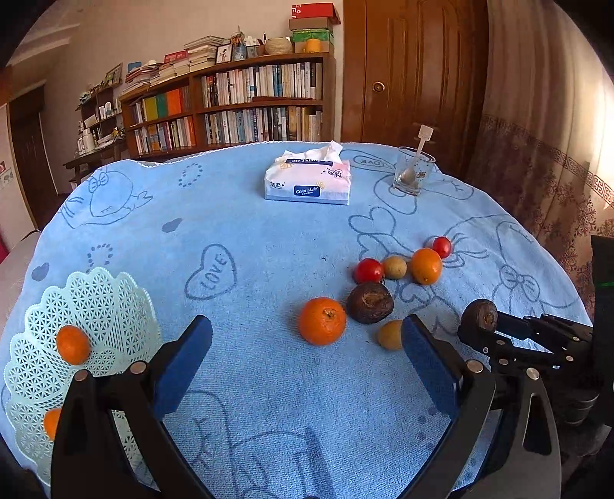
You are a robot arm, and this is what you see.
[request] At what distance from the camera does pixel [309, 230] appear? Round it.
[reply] That's 0.30 m.
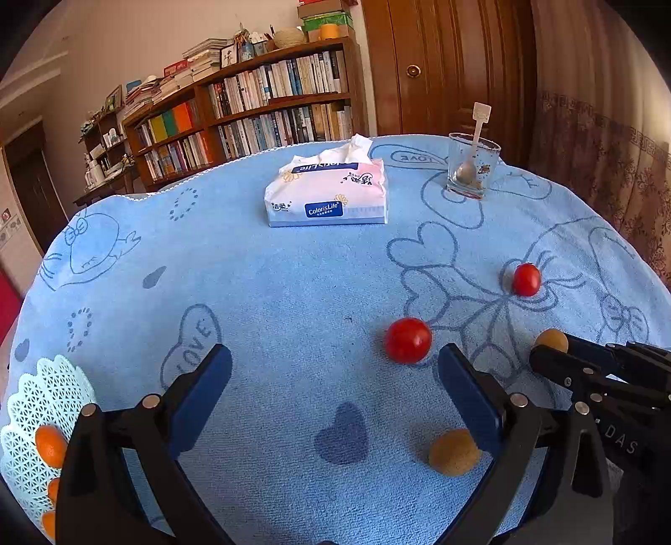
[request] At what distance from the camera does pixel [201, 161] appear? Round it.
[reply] That's 1.34 m.
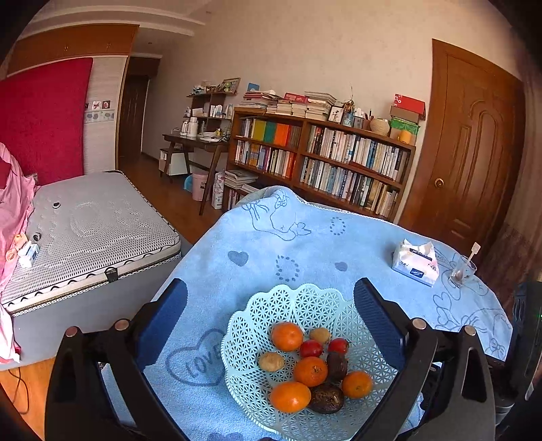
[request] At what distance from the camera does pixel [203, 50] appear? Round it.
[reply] That's 2.34 m.
